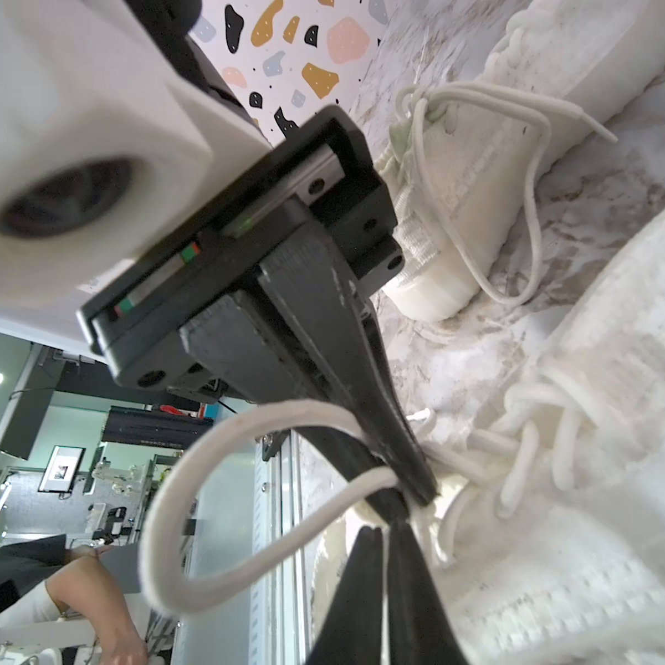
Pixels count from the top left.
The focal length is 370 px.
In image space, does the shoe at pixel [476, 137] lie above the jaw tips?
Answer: yep
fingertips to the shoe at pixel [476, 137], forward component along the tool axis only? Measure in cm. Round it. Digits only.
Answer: 13
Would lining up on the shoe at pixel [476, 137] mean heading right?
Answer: yep
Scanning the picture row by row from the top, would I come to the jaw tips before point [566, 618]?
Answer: yep
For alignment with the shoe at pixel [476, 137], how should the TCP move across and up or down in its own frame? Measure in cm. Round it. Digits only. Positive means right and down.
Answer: 4, -9
